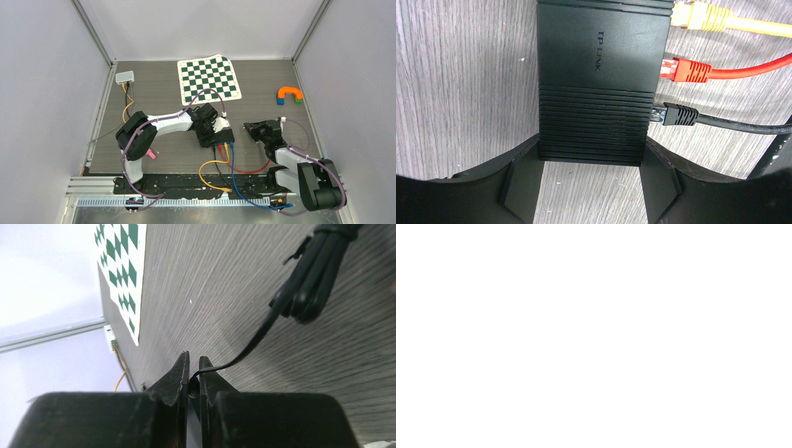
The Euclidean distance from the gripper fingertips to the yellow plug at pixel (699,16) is 10.1 centimetres.
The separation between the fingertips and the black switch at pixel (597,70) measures 6.0 centimetres.
